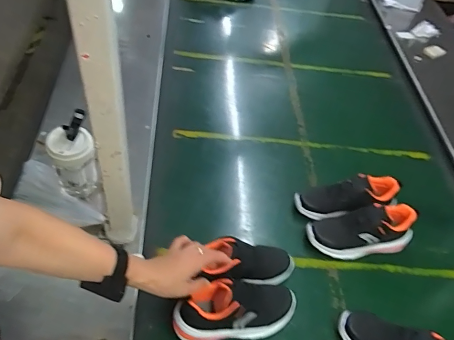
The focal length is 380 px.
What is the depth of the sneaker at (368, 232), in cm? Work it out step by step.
Edges: (306, 237), (417, 218)
True span across the line of sight ~ 23.8 cm
Apparent span = sqrt((417 - 306)**2 + (237 - 218)**2) = 113 px
Depth = focal length * true span / apparent span = 380 * 23.8 / 113 = 80.0 cm
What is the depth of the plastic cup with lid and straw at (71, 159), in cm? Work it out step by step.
Edges: (62, 125), (86, 199)
True span across the line of sight ~ 15.8 cm
Apparent span = sqrt((86 - 62)**2 + (199 - 125)**2) = 78 px
Depth = focal length * true span / apparent span = 380 * 15.8 / 78 = 77.0 cm
